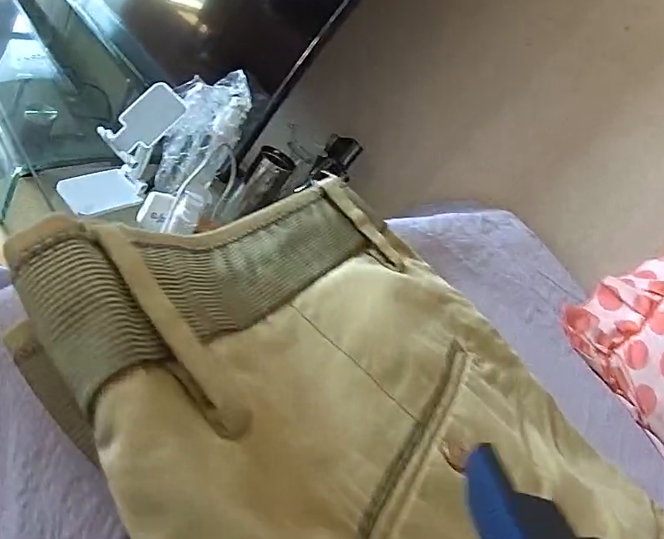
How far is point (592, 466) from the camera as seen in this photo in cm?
22.2

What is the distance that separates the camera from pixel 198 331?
136 mm

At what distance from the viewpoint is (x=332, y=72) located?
0.75 metres

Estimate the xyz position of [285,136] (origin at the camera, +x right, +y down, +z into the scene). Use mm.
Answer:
(-73, -209, 771)

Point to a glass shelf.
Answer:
(24, 67)

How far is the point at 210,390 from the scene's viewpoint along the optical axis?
0.378ft

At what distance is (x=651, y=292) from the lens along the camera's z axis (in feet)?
1.43

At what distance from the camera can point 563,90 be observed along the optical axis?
1.907 feet

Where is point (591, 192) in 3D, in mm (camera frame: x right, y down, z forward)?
(329, -106, 584)

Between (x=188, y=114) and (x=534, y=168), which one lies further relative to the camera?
(x=534, y=168)

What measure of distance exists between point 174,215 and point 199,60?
0.846 feet

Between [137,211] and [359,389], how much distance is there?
482 millimetres

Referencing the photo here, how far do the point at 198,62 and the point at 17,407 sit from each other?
660 millimetres

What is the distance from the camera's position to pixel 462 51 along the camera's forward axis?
0.64 meters

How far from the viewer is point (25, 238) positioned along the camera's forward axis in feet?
0.35

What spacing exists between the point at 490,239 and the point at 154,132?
38.9 cm

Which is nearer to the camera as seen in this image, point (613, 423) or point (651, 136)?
point (613, 423)

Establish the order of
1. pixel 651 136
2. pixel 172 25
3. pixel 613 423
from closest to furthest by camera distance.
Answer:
pixel 613 423, pixel 651 136, pixel 172 25
